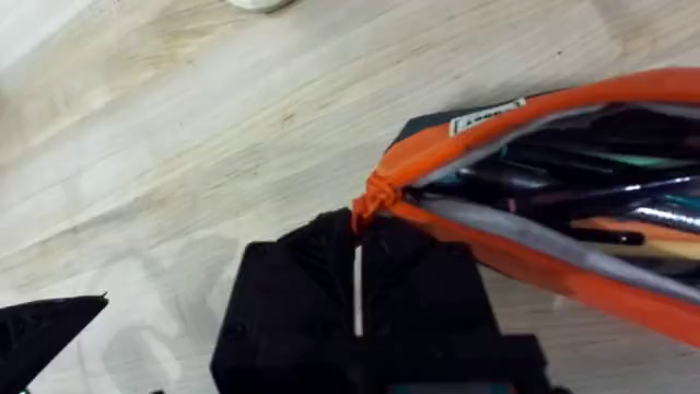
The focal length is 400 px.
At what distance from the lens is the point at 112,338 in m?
0.37

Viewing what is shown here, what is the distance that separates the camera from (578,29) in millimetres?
220

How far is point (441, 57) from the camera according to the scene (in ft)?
0.81

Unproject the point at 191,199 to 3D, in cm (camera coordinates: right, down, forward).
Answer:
(-13.4, 0.7, 32.9)

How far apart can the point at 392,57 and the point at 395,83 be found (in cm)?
1.7

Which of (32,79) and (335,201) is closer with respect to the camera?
(335,201)

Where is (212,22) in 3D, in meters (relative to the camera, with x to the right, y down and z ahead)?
(-0.111, -0.132, 0.313)

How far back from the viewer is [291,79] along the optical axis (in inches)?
11.37

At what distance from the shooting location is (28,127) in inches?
15.97

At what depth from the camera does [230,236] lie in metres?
0.32

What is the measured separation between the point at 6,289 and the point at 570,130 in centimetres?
55.7

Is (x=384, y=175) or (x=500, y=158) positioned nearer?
(x=384, y=175)

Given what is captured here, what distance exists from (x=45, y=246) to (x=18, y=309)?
0.26 m

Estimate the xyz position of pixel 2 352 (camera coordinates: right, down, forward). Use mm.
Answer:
(-165, 76, 188)

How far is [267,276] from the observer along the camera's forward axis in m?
0.13

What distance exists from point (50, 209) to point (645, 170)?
0.49 meters

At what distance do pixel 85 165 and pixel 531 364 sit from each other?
41.4 centimetres

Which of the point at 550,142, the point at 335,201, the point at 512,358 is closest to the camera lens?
the point at 512,358

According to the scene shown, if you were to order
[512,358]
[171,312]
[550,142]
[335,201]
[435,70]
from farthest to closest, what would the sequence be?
1. [171,312]
2. [335,201]
3. [435,70]
4. [550,142]
5. [512,358]

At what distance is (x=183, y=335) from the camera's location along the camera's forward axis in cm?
33.9

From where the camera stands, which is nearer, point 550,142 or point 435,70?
point 550,142

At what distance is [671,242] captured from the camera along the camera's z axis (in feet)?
0.67

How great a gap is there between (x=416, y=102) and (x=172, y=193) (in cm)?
21.8
